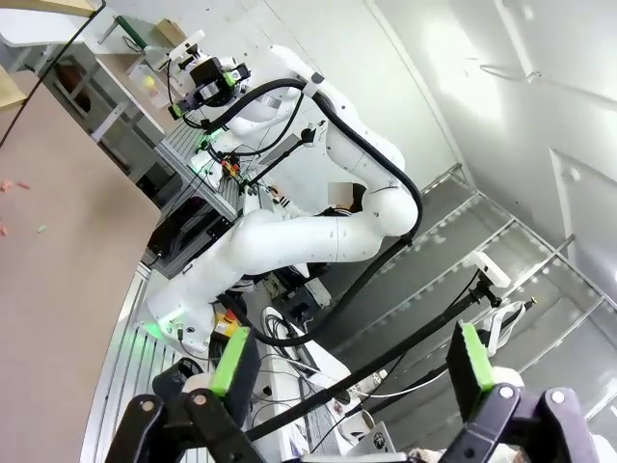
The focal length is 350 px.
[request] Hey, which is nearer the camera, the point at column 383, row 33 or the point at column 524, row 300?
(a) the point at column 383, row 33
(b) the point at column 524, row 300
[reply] (b) the point at column 524, row 300
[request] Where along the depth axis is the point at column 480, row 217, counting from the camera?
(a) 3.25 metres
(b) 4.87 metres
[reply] (a) 3.25 metres
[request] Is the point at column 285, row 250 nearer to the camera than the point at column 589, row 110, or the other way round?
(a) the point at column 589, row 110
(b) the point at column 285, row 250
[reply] (b) the point at column 285, row 250
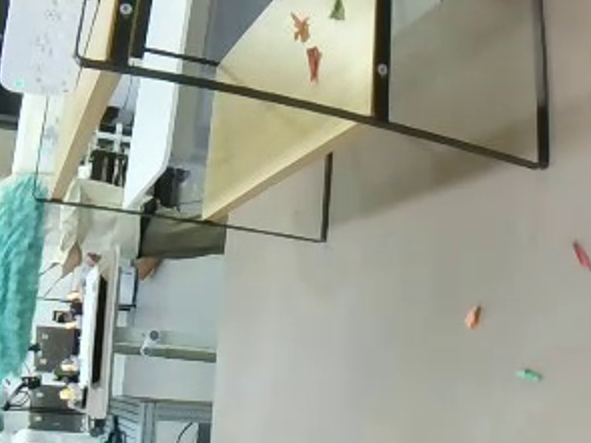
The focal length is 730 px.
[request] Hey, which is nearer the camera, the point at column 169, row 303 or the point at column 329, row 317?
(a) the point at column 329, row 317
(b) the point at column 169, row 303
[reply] (a) the point at column 329, row 317
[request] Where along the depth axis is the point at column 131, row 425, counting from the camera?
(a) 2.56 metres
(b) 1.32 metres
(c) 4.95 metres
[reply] (a) 2.56 metres
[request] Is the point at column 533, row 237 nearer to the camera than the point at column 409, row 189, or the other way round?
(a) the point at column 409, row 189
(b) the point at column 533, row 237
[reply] (b) the point at column 533, row 237
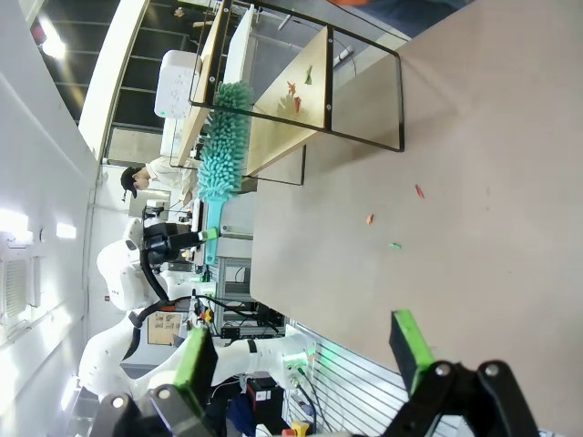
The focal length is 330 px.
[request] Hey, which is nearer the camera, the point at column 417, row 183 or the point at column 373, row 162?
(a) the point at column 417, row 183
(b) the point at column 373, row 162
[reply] (a) the point at column 417, row 183
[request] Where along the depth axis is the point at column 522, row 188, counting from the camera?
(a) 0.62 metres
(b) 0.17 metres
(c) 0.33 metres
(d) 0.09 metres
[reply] (c) 0.33 metres
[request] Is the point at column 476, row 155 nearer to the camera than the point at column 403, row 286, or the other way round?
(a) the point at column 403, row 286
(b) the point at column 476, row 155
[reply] (b) the point at column 476, row 155
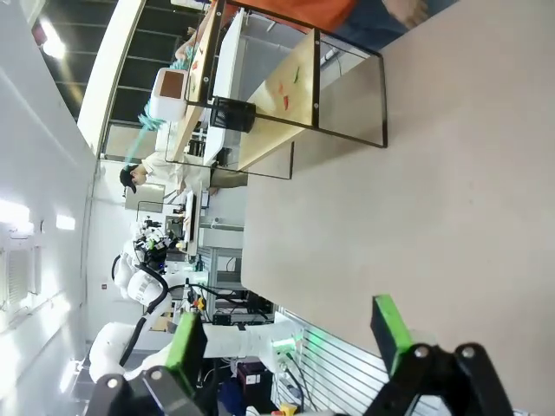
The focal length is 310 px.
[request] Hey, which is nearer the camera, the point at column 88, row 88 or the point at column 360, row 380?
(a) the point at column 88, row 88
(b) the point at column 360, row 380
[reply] (b) the point at column 360, row 380
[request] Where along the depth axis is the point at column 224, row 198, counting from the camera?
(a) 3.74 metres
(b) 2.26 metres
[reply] (a) 3.74 metres
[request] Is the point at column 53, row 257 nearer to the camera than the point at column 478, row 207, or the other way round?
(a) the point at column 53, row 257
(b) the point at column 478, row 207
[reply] (b) the point at column 478, row 207
